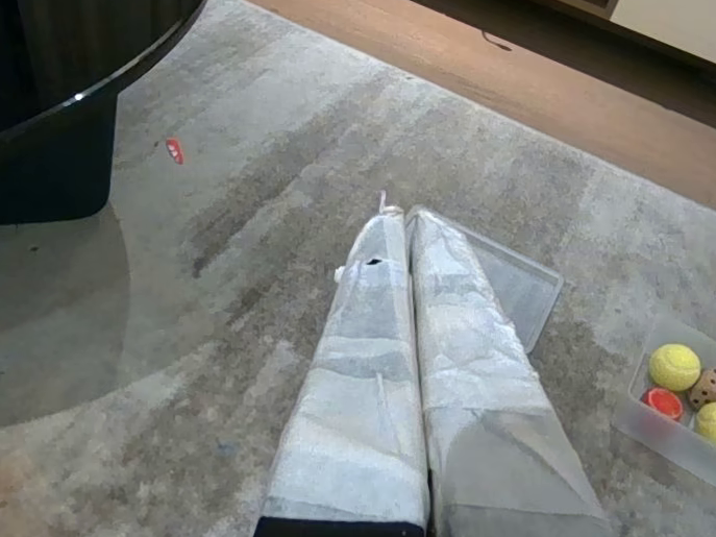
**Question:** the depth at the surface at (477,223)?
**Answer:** The surface at (477,223) sits 1.137 metres from the camera.

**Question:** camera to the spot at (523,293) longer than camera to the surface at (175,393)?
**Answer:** Yes

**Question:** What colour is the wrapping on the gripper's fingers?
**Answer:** The wrapping on the gripper's fingers is whitish grey.

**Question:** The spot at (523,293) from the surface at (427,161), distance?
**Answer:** The 3D distance between the spot at (523,293) and the surface at (427,161) comes to 0.328 metres.

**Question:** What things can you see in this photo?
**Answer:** I can see a gripper with wrapped fingers, a grey rug, a wooden floor, a clear plastic object behind the fingers, a clear bin of balls and a red item, a small red object on the rug, and part of a dark piece of furniture.

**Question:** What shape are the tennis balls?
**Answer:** Round, like spheres.

